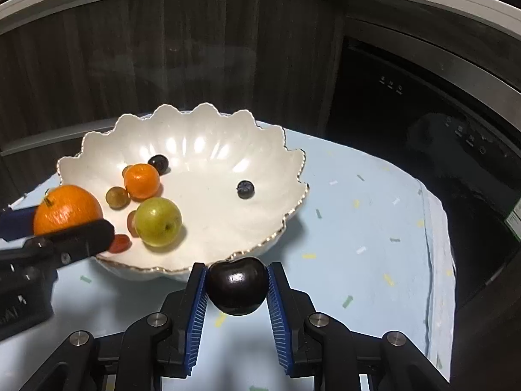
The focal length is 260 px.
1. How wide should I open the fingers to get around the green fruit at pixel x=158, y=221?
about 4.7 cm
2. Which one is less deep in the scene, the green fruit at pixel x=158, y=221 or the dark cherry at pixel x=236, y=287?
the dark cherry
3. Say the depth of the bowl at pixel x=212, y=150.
about 36.9 cm
